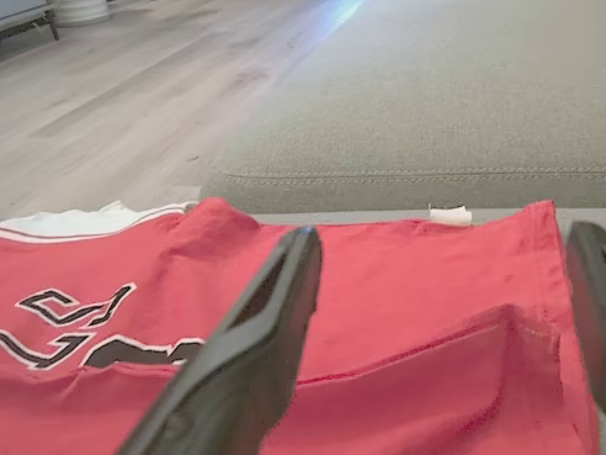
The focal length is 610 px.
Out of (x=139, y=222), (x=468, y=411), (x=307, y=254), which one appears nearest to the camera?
(x=307, y=254)

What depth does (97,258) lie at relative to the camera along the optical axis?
0.390 metres

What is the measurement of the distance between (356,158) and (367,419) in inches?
14.65

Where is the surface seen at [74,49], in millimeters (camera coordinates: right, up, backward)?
(-946, 754, -2772)

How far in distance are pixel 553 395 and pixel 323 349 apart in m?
0.104

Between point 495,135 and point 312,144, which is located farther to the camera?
point 312,144

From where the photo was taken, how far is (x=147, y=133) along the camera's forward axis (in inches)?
68.74

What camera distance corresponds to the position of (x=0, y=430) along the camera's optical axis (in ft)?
0.869

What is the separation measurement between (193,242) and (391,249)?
11.0 cm

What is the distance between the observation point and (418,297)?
0.301 m

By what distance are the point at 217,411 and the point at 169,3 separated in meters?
3.803

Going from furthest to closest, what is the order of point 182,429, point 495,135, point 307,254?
point 495,135 > point 307,254 > point 182,429

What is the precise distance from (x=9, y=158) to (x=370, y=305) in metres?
1.624

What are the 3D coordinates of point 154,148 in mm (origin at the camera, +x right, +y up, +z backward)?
(-365, 202, -1636)

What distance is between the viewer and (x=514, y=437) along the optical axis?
20.7 centimetres

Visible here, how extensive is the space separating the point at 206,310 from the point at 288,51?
2165 mm

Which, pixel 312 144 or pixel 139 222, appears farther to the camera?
pixel 312 144

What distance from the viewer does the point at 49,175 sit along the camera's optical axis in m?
1.571

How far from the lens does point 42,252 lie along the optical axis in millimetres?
413

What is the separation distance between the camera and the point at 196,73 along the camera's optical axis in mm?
2218

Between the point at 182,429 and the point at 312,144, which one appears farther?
the point at 312,144

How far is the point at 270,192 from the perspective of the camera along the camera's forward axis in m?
0.583

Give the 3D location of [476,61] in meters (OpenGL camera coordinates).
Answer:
(0.204, 0.199, -0.694)
